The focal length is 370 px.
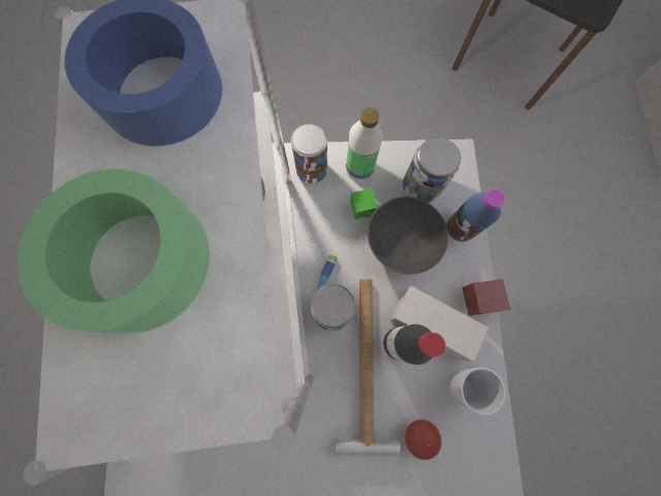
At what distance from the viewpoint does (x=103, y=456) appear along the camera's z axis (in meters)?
0.26

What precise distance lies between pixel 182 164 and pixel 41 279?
133 millimetres

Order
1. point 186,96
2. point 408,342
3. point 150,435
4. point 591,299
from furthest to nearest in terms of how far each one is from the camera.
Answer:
point 591,299 → point 408,342 → point 186,96 → point 150,435

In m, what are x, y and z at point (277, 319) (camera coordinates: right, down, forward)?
(-0.061, 0.082, 0.419)

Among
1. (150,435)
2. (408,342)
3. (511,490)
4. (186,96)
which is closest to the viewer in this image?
(150,435)

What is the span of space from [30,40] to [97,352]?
7.256ft

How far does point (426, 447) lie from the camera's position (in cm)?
59.6

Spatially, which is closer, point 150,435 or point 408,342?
point 150,435

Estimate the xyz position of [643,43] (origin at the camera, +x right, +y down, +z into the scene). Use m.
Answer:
(1.520, -0.989, 1.781)

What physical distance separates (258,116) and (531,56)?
5.947 ft

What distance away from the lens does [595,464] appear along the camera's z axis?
4.340ft

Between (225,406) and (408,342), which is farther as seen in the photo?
(408,342)

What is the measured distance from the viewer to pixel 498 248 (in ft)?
4.98

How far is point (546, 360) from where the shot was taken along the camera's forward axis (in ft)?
4.63

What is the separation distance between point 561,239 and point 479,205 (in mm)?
1157

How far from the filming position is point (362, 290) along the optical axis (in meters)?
0.69

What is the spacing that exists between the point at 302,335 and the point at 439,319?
0.824 ft

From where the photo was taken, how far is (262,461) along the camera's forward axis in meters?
0.64

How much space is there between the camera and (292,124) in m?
1.65

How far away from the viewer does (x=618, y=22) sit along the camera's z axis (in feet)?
5.94

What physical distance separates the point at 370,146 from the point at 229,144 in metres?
0.37

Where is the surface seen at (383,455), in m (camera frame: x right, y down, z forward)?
(0.090, 0.351, 0.623)

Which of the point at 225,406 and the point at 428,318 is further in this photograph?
the point at 428,318
